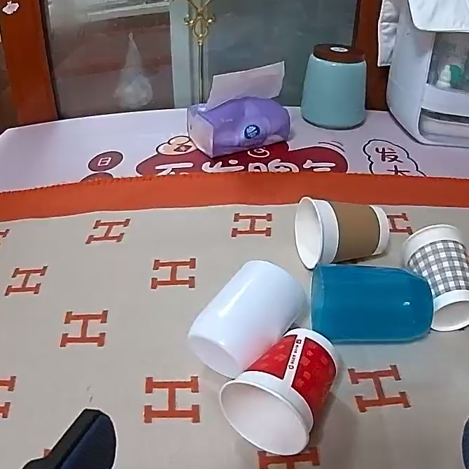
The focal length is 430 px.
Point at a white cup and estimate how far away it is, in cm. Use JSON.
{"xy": [249, 314], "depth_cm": 33.9}
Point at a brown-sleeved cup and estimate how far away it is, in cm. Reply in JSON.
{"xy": [344, 232], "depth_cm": 41.8}
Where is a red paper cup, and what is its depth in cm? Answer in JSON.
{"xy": [281, 391], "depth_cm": 27.3}
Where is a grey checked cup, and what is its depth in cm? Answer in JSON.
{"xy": [443, 276], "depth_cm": 37.8}
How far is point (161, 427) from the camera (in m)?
0.319
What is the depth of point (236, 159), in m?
0.610
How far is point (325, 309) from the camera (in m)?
0.349
